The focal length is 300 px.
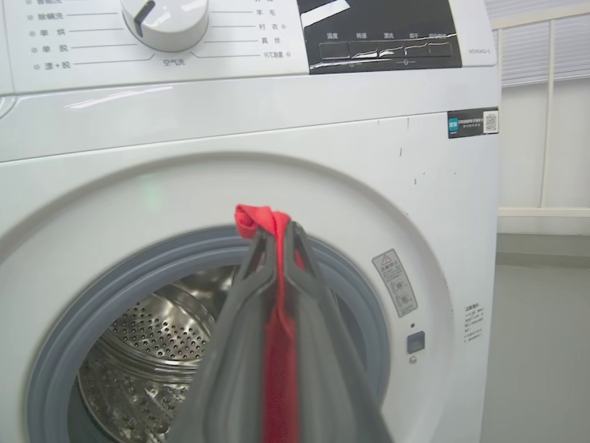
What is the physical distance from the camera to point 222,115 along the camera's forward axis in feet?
0.712

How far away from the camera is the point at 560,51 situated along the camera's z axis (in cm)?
140.9

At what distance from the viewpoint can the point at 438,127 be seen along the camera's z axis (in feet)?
0.913

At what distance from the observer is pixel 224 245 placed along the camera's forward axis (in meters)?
0.253

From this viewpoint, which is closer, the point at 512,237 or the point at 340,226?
the point at 340,226

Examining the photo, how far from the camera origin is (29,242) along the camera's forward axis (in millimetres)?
205

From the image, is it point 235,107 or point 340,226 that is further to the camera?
point 340,226

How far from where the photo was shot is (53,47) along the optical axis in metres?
0.179

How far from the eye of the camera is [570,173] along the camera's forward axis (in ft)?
5.066

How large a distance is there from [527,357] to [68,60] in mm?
1221

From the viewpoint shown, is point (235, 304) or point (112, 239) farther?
point (112, 239)

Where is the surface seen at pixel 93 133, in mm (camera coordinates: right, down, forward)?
(-133, -58, 193)

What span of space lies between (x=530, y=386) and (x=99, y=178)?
1089 millimetres

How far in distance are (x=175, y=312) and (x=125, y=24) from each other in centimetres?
58.0

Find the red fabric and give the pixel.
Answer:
[279, 319]

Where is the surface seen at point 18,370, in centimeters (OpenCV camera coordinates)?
(-21.4, 11.6, 22.4)

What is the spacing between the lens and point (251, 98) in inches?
8.72

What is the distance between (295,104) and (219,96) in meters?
0.058
